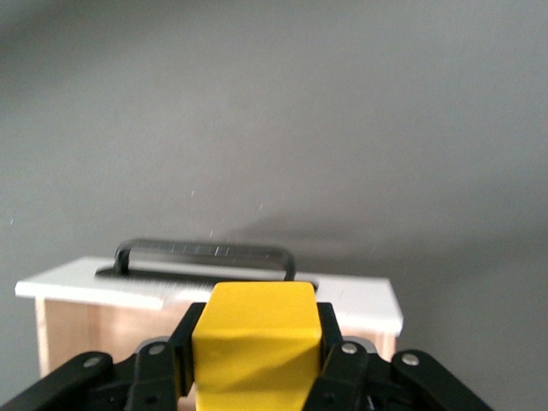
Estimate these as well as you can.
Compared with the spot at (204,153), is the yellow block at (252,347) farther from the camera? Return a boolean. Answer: false
